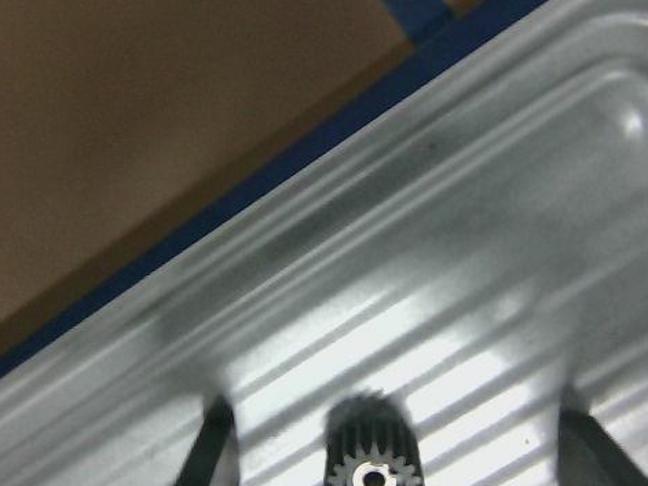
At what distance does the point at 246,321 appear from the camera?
0.142m

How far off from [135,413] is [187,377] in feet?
0.050

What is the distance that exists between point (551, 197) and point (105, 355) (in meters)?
0.102

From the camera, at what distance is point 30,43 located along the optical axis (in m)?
0.130

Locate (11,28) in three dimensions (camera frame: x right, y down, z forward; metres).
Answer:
(-0.063, -0.044, 0.130)

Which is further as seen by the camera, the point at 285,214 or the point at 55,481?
the point at 55,481

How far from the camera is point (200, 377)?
146 millimetres

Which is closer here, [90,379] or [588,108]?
[588,108]

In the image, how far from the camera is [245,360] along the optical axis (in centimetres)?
14.4

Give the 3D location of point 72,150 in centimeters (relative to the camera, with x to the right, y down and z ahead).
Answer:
(-5.3, -1.9, 13.6)

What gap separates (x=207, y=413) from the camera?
14.9 centimetres

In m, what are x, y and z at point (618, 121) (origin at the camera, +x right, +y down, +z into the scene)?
(0.059, -0.024, 0.126)

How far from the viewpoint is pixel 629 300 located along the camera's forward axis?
0.448 ft

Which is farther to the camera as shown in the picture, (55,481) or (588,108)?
(55,481)

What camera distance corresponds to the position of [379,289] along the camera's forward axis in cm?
13.9

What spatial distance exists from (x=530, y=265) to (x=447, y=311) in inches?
0.80

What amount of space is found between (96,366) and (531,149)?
10.5 centimetres

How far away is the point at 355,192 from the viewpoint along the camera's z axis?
13.2 centimetres

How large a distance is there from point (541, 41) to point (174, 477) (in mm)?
125

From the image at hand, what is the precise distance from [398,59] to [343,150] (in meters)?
0.021

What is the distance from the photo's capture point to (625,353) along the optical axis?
0.459 ft
